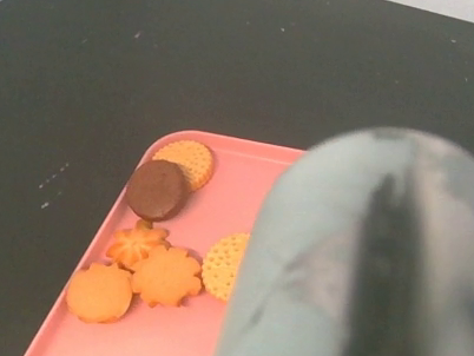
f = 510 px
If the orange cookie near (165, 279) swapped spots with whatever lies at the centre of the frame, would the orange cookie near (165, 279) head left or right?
Right

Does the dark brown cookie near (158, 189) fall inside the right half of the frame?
No

